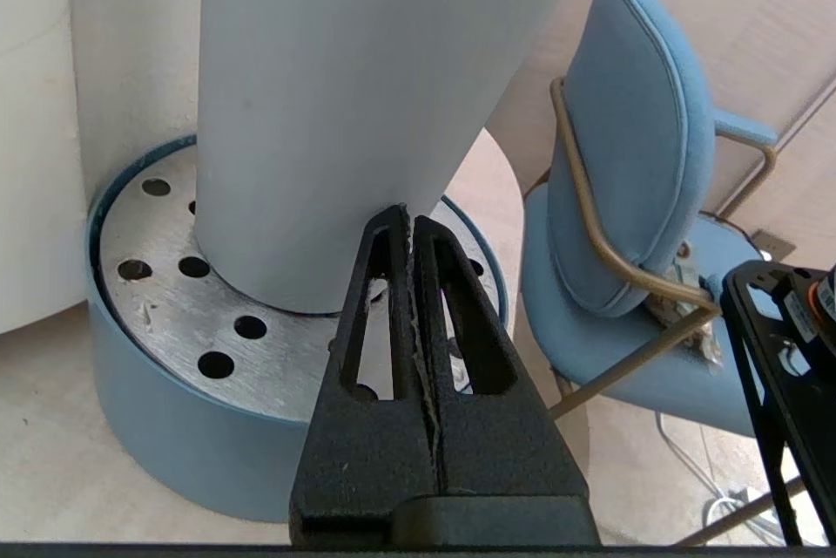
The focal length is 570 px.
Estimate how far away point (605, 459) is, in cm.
109.6
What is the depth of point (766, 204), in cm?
110.6
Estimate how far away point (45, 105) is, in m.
0.144
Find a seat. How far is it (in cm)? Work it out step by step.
Pixel: (616, 197)
Opposite edges: (631, 403), (664, 8)
Size in the image = sqrt((664 - 631)**2 + (403 - 8)**2) = 396 px
Real size ~ 48.8 cm
Distance from the camera = focal length * real size / size in the image = 570 * 48.8 / 396 = 70.2 cm
